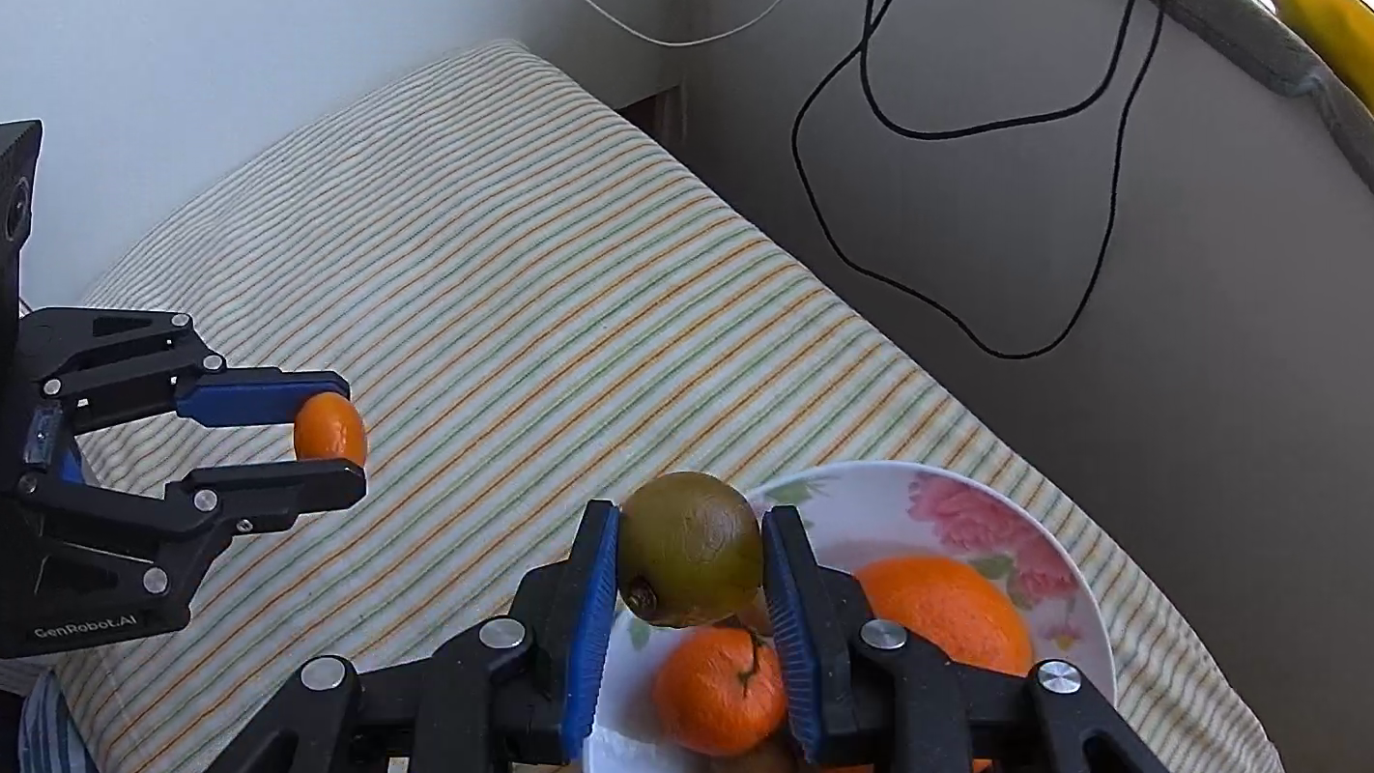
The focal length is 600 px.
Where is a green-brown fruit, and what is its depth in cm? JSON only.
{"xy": [688, 552], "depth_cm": 11.0}
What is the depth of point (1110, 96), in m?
0.247
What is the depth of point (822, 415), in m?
0.233
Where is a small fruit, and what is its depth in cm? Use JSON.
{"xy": [720, 700], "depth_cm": 13.5}
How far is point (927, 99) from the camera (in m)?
0.354
